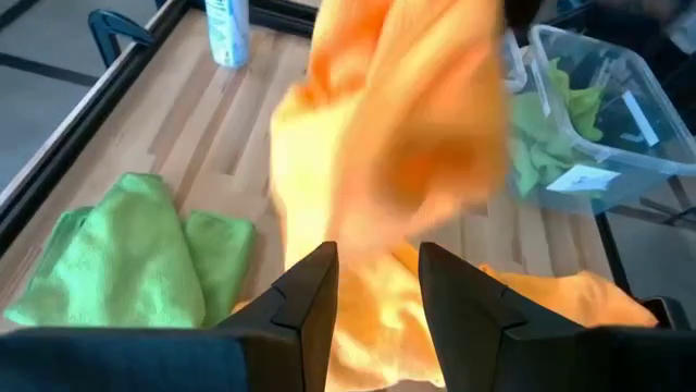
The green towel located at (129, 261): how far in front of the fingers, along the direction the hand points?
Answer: roughly 20.6 centimeters
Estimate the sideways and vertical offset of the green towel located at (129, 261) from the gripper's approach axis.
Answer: left: 22.9 centimeters, then down: 12.1 centimeters
